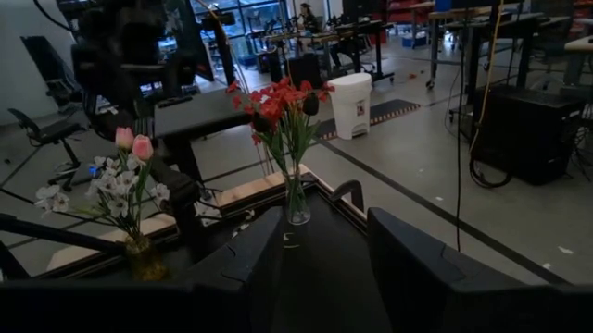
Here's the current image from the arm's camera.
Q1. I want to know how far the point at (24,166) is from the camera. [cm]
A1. The depth of the point at (24,166) is 390.9 centimeters.

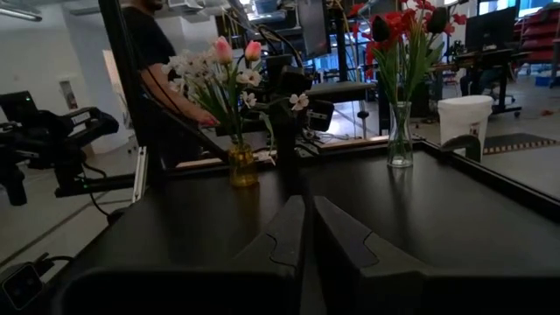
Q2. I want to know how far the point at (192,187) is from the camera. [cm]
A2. The depth of the point at (192,187) is 70.1 centimeters.

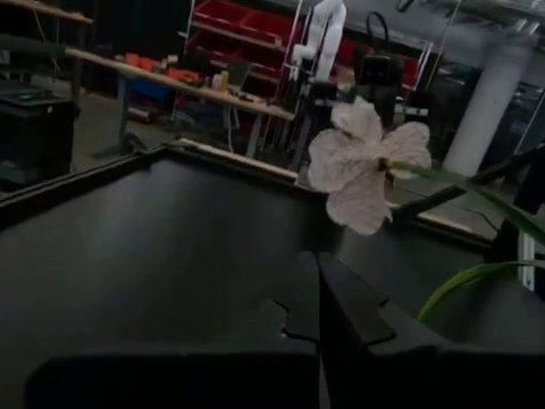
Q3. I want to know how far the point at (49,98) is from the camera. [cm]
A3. The depth of the point at (49,98) is 233.1 centimeters.

